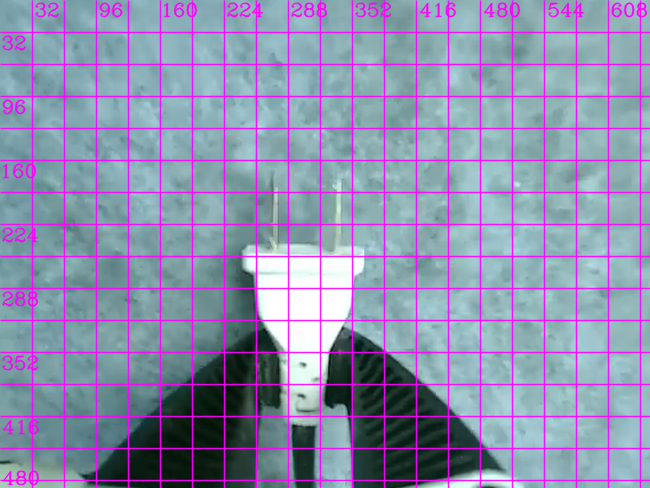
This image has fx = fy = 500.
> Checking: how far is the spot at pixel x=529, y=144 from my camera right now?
The spot at pixel x=529, y=144 sits 10.2 cm from the camera.
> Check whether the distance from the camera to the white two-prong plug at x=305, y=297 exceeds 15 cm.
no
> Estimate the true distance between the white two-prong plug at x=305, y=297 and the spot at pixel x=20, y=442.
The vector from the white two-prong plug at x=305, y=297 to the spot at pixel x=20, y=442 has a length of 10.0 cm.
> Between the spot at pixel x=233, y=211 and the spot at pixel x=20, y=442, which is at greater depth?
In terms of distance to the camera, between the spot at pixel x=233, y=211 and the spot at pixel x=20, y=442 the larger belongs to the spot at pixel x=20, y=442.
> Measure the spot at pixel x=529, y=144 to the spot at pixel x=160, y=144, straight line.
The direct distance between the spot at pixel x=529, y=144 and the spot at pixel x=160, y=144 works out to 7.6 cm.
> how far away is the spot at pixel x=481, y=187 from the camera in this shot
The spot at pixel x=481, y=187 is at a depth of 10.6 cm.
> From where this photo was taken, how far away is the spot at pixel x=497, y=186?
From where the picture was taken, the spot at pixel x=497, y=186 is about 10.6 cm away.
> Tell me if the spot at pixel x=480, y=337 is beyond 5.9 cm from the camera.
yes
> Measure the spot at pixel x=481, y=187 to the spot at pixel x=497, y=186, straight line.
Going straight from the spot at pixel x=481, y=187 to the spot at pixel x=497, y=186 covers 0.3 cm.
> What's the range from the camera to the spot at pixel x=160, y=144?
In camera coordinates, the spot at pixel x=160, y=144 has a depth of 10.7 cm.
